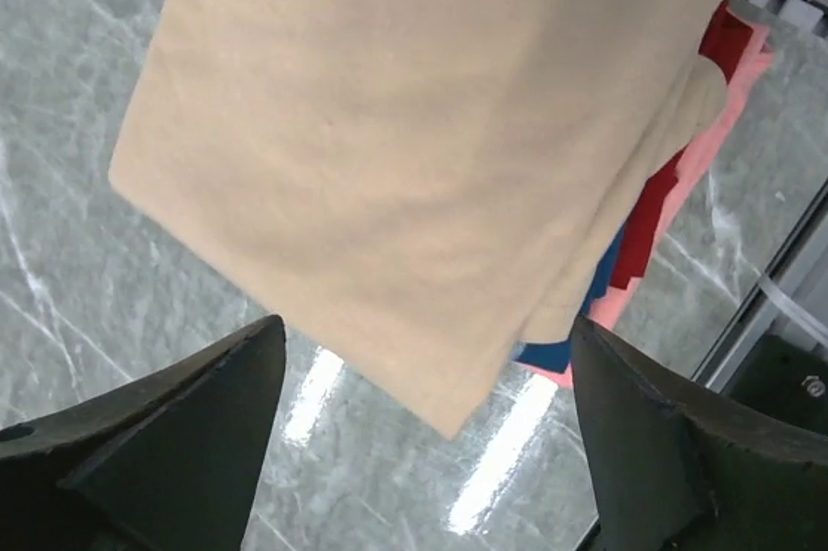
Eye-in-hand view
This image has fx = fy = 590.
Question: How far in the gripper's pointing direction does the tan cloth at [396, 103] lie beyond the fingertips? (Unit: cm) Answer in JSON.
Answer: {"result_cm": 13.0}

Question: Find the left/right offset of the tan cloth at [396, 103] relative to the tips of the gripper. (Unit: cm) Answer in JSON. Count right as positive.
Answer: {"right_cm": -1.7}

